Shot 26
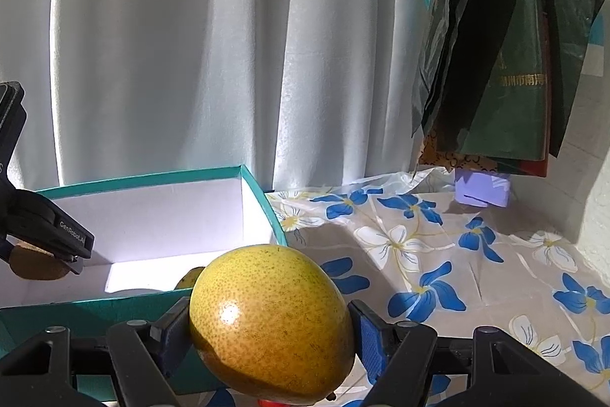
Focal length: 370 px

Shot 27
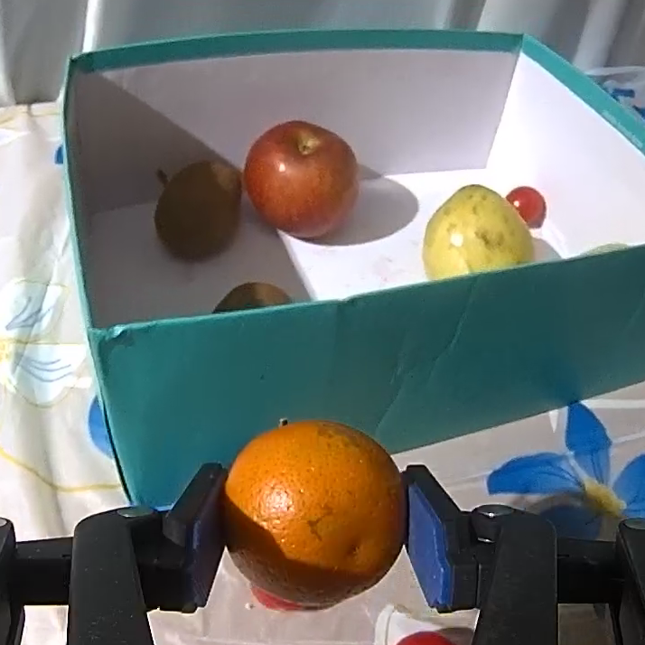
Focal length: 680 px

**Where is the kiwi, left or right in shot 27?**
left

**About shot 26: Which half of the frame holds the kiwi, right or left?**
left

